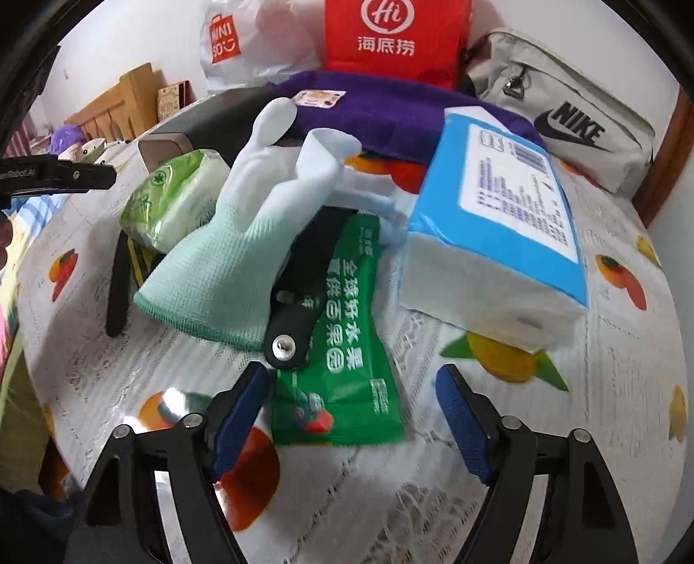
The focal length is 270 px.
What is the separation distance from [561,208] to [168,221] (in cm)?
19.7

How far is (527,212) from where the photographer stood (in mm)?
102

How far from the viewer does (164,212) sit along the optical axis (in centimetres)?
10.3

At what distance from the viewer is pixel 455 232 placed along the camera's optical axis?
9.4 centimetres

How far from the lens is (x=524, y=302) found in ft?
0.313

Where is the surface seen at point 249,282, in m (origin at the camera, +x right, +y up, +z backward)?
(-0.039, 0.000, -0.105)

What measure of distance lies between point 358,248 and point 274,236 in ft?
0.175

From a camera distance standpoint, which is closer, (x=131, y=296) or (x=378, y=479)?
(x=378, y=479)

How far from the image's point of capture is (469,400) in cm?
7.9

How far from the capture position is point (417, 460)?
9.3 cm

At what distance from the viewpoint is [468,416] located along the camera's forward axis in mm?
74

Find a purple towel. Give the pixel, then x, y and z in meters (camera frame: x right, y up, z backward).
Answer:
(391,108), at (0.057, 0.234, -0.306)

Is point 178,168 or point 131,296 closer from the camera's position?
point 178,168

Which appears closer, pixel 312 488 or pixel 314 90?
pixel 312 488

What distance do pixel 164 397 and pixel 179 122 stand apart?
20.6 cm

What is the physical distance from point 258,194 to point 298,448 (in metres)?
0.109

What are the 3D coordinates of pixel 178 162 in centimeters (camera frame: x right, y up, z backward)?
(-8.8, 6.4, -11.2)

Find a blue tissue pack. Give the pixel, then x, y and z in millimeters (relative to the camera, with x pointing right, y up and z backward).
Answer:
[500,226], at (62, 23, -96)

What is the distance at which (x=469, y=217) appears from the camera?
0.323 feet

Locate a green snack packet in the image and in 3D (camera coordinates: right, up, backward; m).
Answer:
(347,349), at (0.000, -0.030, -0.117)
